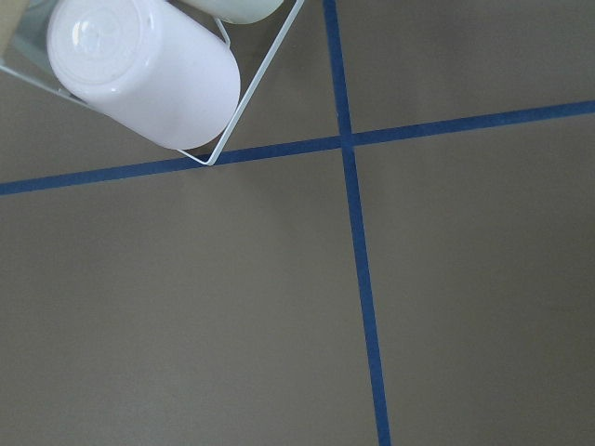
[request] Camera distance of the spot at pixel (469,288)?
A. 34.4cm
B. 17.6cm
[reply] A
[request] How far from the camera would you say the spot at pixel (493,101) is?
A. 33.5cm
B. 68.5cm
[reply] A
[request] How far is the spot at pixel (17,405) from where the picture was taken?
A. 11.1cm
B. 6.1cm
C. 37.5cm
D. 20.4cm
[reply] C
